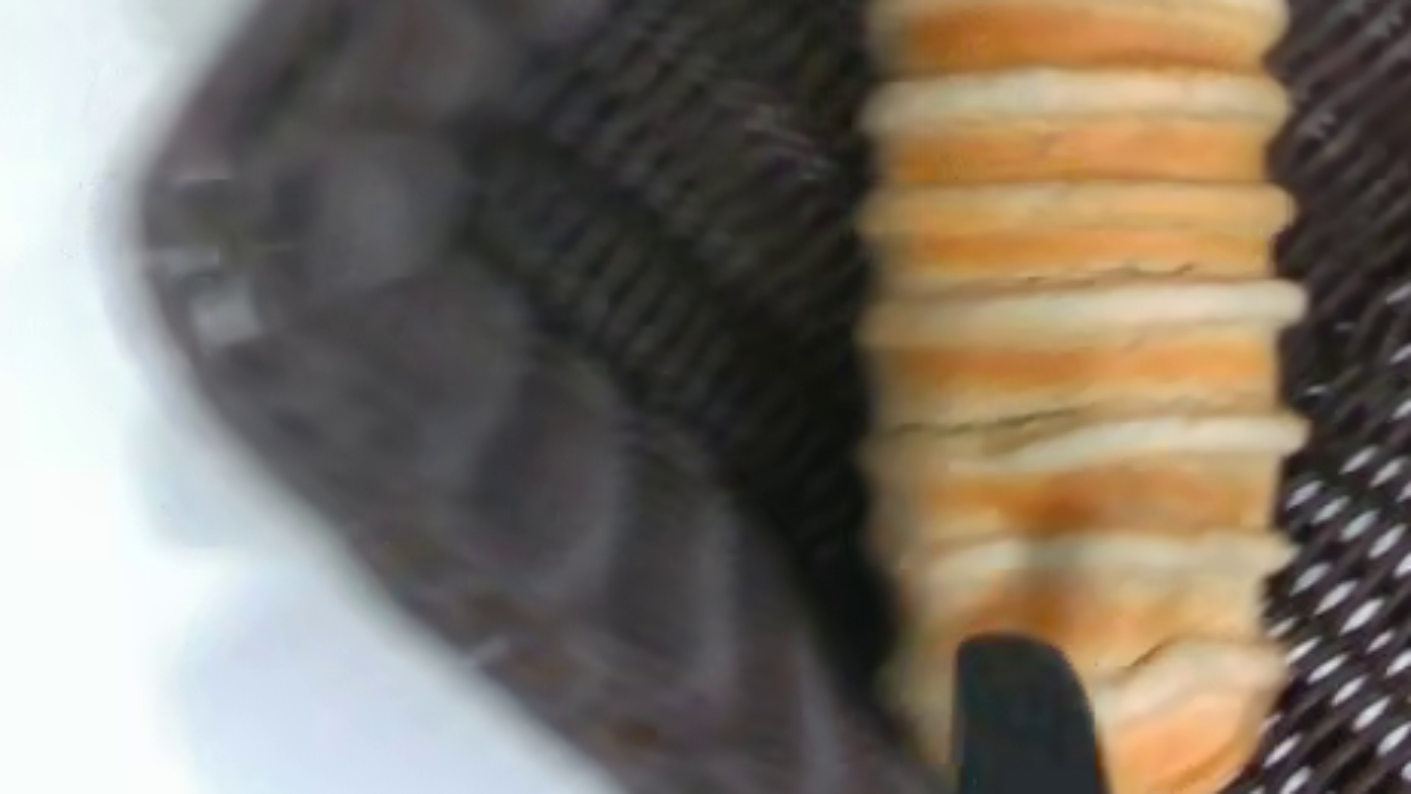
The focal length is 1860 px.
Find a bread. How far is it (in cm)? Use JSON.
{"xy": [1081, 308], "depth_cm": 26.6}
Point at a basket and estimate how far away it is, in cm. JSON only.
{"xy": [506, 257], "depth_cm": 31.9}
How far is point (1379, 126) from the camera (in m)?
0.34
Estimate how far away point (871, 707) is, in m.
0.29
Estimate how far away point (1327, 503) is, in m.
0.31
